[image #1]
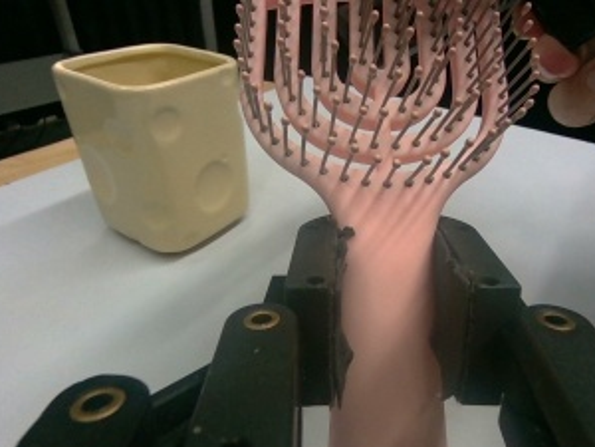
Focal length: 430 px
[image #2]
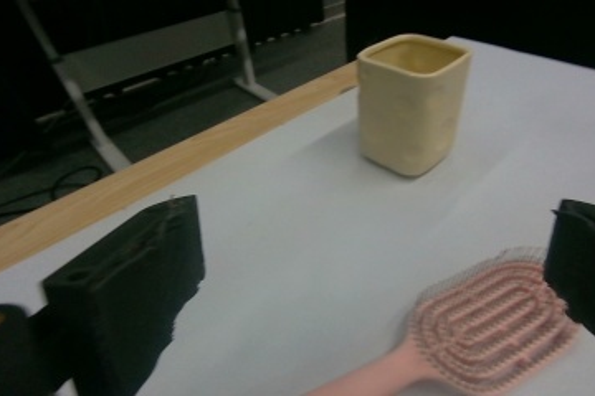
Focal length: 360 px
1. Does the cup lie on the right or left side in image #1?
left
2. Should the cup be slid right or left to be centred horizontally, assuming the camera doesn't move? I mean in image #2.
left
